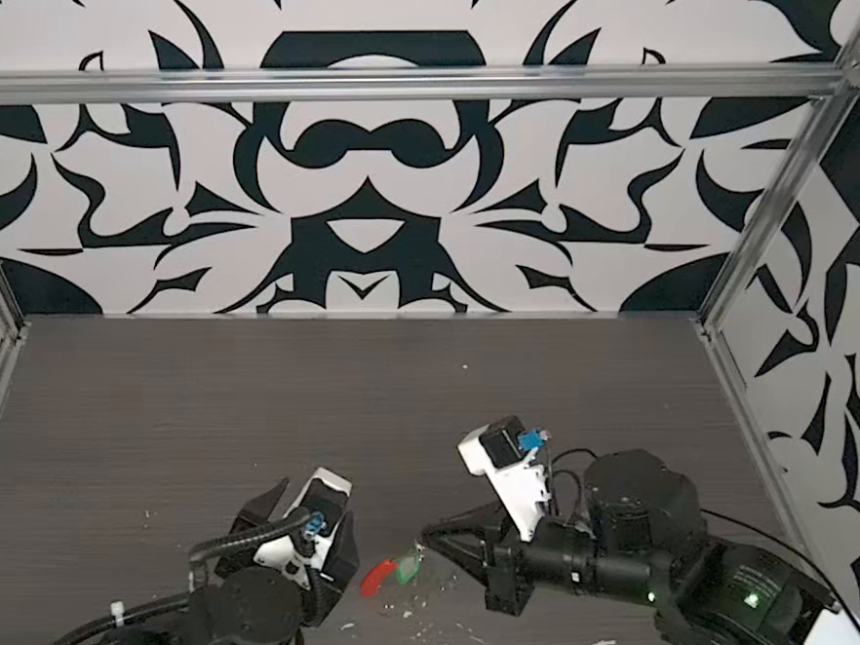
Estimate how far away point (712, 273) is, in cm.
120.4
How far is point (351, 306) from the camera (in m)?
1.265
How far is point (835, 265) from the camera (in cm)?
98.8
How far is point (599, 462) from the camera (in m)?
0.524
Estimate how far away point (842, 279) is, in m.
0.963
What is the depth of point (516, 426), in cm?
58.2
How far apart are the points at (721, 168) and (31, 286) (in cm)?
108.2
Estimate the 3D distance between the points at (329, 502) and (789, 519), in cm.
82.5
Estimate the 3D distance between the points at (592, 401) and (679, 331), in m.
0.251
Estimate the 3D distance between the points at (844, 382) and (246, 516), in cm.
82.2
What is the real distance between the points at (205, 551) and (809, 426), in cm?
96.0
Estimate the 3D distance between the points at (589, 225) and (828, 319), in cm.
35.1
